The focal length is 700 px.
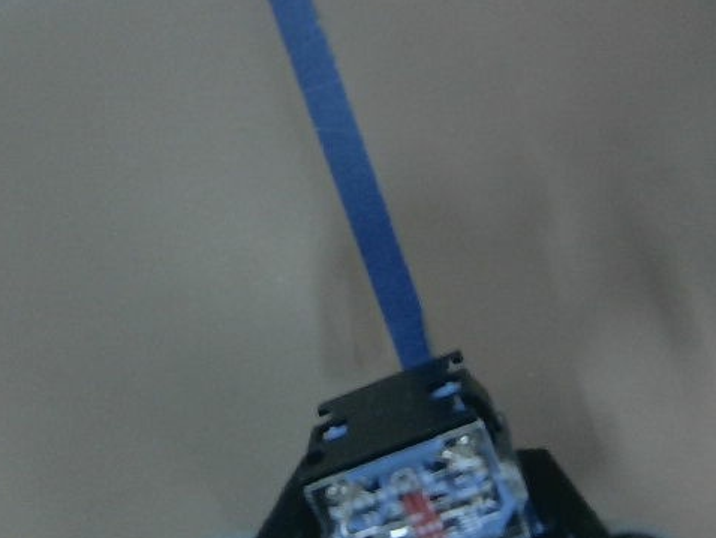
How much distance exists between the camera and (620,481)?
0.179 metres

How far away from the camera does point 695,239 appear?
162mm

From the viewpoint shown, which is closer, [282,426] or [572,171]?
[572,171]

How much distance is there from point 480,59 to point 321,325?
76mm

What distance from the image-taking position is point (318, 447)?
12.7 cm

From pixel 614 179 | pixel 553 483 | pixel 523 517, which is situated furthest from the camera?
pixel 614 179

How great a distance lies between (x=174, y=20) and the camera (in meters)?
0.166

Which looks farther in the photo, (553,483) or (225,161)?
(225,161)

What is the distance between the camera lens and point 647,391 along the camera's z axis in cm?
17.2

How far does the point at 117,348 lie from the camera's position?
0.619 feet

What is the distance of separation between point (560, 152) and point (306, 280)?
0.070 m

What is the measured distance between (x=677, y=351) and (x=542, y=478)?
0.054m

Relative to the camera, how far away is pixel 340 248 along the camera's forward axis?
0.174 metres

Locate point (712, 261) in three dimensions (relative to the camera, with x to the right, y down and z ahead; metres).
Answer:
(0.084, -0.002, 0.163)

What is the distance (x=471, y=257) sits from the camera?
0.170m

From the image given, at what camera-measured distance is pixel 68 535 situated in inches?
8.06

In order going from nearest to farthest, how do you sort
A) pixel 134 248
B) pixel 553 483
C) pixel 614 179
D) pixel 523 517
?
pixel 523 517, pixel 553 483, pixel 614 179, pixel 134 248

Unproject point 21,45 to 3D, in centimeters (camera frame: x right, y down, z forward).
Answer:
(-8.4, -5.6, 17.3)

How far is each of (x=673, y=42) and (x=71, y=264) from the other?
0.518ft

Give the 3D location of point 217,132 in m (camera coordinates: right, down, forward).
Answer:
(-0.035, -0.034, 0.171)

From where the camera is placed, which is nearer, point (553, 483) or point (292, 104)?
point (553, 483)
